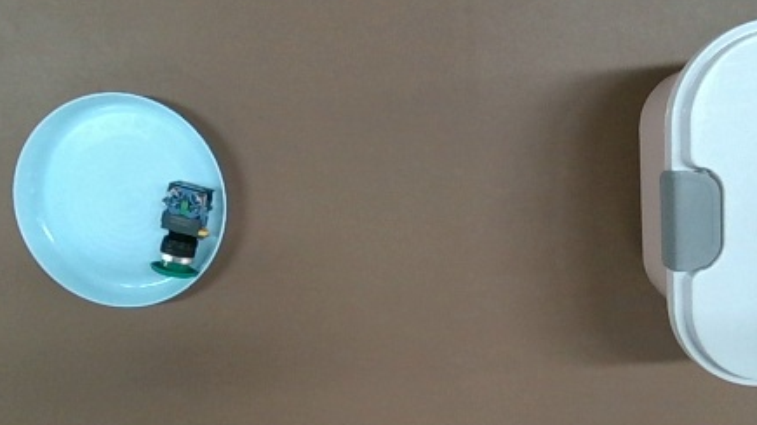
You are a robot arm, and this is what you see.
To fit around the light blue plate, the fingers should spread 19 cm.
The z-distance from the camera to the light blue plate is 59 cm.
